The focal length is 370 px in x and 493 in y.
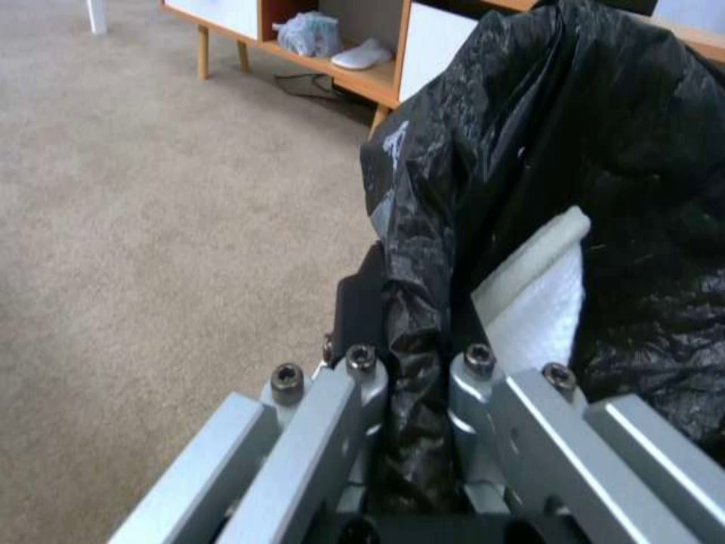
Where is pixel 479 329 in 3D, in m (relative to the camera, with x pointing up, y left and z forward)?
(-0.013, -0.034, 0.107)

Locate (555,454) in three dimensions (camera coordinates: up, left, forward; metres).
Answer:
(-0.026, -0.037, 0.069)

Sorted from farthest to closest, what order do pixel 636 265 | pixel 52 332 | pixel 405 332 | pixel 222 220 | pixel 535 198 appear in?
pixel 222 220 → pixel 52 332 → pixel 636 265 → pixel 535 198 → pixel 405 332

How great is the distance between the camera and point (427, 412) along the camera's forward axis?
9.2 cm

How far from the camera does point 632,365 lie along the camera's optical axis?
17.4 centimetres

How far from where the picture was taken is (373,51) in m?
1.16

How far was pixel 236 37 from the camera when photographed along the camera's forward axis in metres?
1.19

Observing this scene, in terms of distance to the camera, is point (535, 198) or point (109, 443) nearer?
point (535, 198)

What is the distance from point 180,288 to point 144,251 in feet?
0.38

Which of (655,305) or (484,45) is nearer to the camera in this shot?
(484,45)

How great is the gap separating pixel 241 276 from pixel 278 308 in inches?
3.85

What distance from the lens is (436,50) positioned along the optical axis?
2.926 feet

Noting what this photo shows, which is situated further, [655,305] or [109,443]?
[109,443]

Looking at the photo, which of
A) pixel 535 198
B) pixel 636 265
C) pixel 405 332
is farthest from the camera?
pixel 636 265

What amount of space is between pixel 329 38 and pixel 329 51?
0.03 m

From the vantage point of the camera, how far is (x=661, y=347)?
0.567 ft

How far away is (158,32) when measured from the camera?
170.1cm

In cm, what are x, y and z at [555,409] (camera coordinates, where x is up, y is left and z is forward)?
(-2.1, -4.0, 7.5)

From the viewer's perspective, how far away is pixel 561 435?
69mm

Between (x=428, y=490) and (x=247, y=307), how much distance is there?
602mm

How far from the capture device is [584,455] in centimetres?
6.6

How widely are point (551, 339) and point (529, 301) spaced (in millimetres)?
14

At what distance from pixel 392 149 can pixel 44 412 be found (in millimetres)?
566
